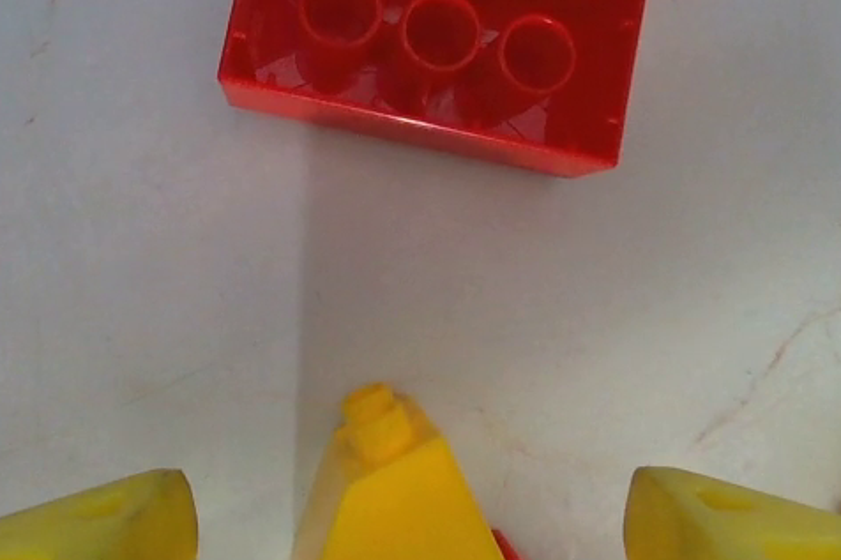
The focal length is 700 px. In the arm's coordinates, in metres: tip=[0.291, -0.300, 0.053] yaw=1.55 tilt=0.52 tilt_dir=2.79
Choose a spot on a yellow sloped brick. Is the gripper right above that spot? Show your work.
Yellow sloped brick: pixel (398, 530)
Where the gripper would land: (405, 496)
Gap right in the picture ≈ -0.001 m
Gap up in the picture ≈ -0.004 m
Picture right, in the arm's axes = (cos(yaw), sin(yaw)) = (cos(1.55), sin(1.55)) = (0.021, 1.000)
Picture up, in the arm's axes = (-sin(yaw), cos(yaw)) = (-1.000, 0.021)
Move = gap right × picture right + gap up × picture up = -0.001 × (0.021, 1.000) + (-0.004) × (-1.000, 0.021) = (0.004, -0.001) m
Goal = tip + move = (0.291, -0.300) + (0.004, -0.001) = (0.295, -0.301) m
Distance to move = √(0.004² + (-0.001)²) = 0.004 m
Lined up (within 0.02 m)? 0.004 < 0.02, so yes
